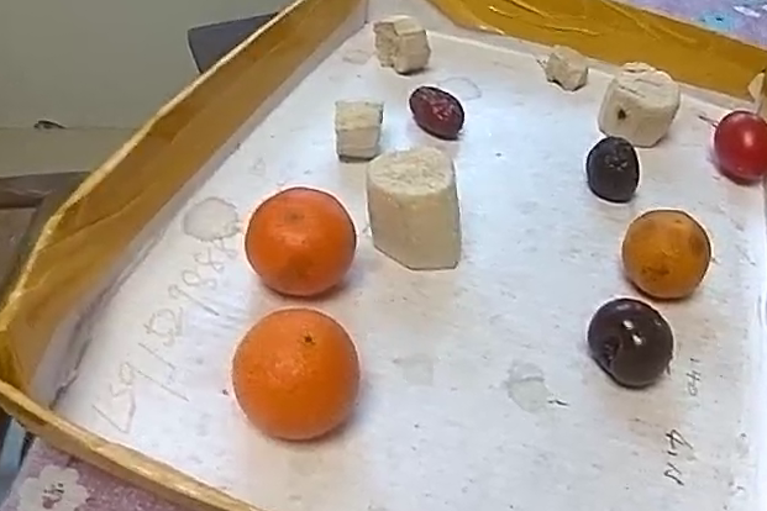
Of the red tomato near (746, 142) and the dark round fruit near (630, 337), the one sitting further away is the red tomato.
The camera is separated from the shallow yellow-rimmed tray near (492, 472) by 20.4 cm.
The dark round fruit near (630, 337) measures 2.8 cm across.
